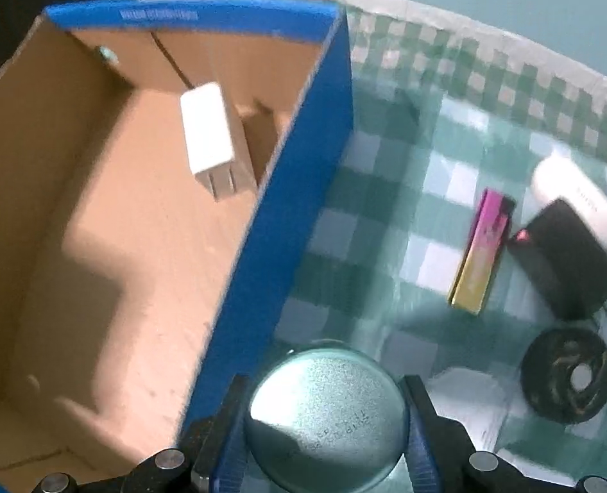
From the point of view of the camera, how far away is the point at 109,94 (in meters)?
0.303

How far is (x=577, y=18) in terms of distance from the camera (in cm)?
45.7

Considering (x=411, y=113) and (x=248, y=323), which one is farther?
(x=411, y=113)

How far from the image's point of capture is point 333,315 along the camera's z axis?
236 millimetres

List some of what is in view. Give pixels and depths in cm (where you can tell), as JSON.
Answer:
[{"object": "pink-yellow lighter", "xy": [481, 260], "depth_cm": 22.1}, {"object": "round silver metal tin", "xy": [325, 425], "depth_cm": 9.2}, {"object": "blue-sided cardboard box", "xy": [279, 212]}]

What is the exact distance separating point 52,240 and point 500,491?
337 mm

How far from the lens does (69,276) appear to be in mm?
272

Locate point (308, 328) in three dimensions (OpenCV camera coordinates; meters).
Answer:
(0.003, 0.050, 0.237)

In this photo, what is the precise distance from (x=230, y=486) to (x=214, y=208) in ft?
0.687

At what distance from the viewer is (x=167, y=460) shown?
7.2cm

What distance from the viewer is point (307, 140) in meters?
0.172

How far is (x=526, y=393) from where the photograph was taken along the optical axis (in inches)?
7.87

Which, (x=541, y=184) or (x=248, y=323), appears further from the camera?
(x=541, y=184)

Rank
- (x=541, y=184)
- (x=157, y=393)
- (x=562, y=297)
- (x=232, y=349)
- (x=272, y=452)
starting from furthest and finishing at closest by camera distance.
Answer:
(x=157, y=393)
(x=541, y=184)
(x=562, y=297)
(x=232, y=349)
(x=272, y=452)

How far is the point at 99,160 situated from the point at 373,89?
22.1 cm

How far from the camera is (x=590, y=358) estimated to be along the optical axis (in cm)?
17.9

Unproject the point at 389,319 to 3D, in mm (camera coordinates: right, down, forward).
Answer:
(51, 43, 231)

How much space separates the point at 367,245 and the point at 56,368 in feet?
0.827
